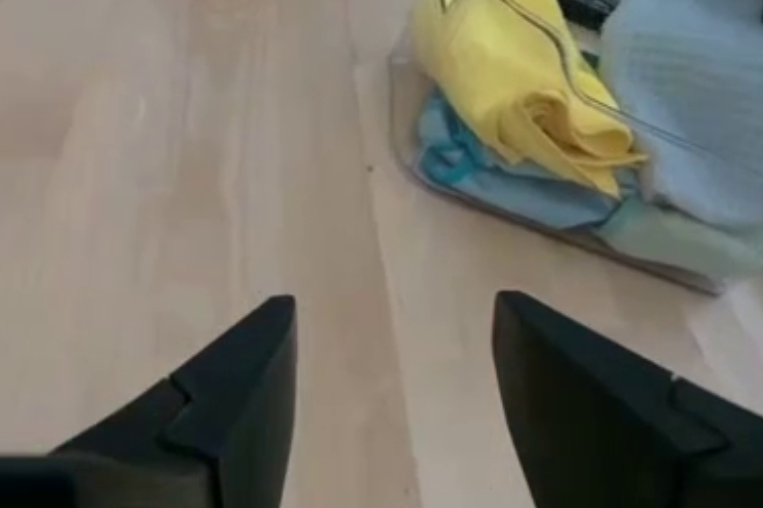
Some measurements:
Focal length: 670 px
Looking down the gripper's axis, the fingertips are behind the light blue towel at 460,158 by 23 cm.
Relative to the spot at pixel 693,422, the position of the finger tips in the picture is higher.
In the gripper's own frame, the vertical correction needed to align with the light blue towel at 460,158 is 4 cm down.
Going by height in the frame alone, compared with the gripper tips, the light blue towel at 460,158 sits higher.
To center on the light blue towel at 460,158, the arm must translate right.
